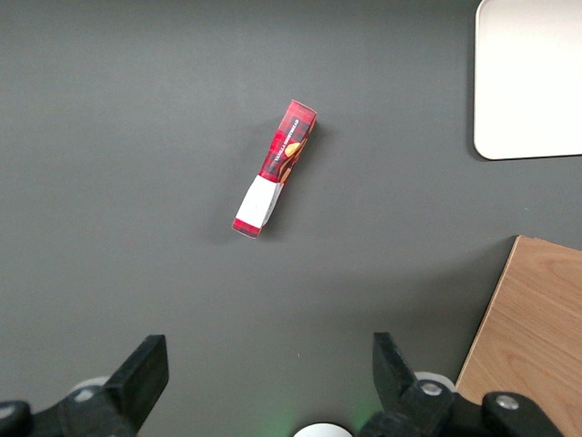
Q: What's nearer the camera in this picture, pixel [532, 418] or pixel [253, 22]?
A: pixel [532, 418]
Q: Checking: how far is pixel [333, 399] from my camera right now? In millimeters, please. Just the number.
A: 676
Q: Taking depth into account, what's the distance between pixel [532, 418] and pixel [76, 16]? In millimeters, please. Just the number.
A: 769
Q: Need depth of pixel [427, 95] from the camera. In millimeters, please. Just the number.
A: 596
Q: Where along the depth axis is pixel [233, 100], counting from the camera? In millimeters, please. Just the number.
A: 606
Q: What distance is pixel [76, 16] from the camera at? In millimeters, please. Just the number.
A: 592
